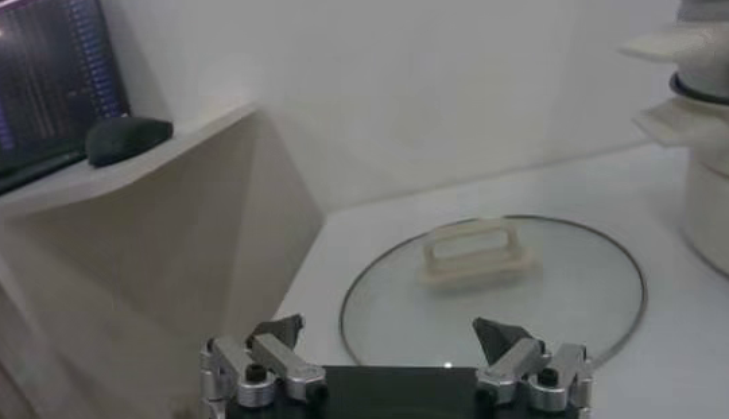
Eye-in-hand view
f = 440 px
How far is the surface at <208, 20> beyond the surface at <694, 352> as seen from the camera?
35.7 cm
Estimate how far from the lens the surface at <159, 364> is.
95.6 cm
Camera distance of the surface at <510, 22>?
58.3 cm
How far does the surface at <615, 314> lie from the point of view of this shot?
34.3 cm
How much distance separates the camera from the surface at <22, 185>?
48.7 cm
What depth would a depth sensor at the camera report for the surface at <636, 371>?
29.4 cm
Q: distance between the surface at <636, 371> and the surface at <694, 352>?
4.2 cm
